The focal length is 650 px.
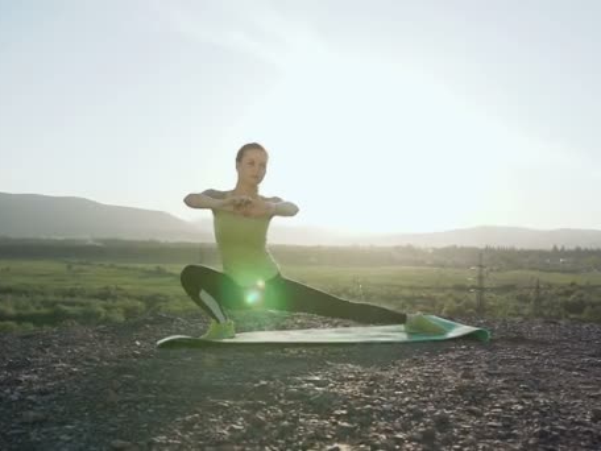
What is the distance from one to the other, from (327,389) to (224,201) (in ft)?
10.1

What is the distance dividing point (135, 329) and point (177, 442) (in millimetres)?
5994

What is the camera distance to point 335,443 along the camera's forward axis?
4291mm

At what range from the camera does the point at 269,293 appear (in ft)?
27.3

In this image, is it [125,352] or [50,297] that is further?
[50,297]

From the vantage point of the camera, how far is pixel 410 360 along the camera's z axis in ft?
23.7

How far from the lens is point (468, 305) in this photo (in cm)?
2649

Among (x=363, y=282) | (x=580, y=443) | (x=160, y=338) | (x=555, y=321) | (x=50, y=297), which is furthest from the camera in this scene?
(x=363, y=282)

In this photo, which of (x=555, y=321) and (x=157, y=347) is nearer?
(x=157, y=347)

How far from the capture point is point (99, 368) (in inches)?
254

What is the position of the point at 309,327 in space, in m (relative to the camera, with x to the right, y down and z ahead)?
(0.14, 1.67, 10.57)

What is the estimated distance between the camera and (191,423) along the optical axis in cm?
464

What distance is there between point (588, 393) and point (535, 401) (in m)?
0.66

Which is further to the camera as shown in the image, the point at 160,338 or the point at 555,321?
the point at 555,321

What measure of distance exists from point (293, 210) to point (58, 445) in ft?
15.7

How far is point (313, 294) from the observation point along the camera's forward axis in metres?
8.30

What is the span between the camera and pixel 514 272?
6833 centimetres

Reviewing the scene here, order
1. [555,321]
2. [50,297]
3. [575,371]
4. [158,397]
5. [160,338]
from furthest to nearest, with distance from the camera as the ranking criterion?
[50,297] → [555,321] → [160,338] → [575,371] → [158,397]

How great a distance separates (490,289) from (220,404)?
1498 inches

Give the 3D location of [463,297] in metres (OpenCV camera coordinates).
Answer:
(8.61, 3.80, 34.07)

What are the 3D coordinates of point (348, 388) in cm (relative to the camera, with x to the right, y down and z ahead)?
(43, 145, 573)

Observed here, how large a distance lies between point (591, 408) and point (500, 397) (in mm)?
719

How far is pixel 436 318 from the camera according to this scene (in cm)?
907
